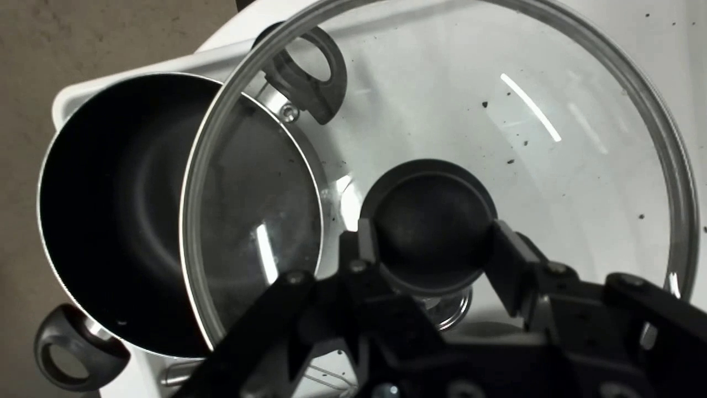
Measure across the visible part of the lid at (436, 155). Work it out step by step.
Real size ≈ 23.8 cm
Edges: (184, 181), (678, 131)
Size in pixels = √((678 − 184)² + (181 − 131)²) = 497 px
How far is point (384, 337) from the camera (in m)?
0.09
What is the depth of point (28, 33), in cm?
114.5
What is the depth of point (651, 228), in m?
0.41
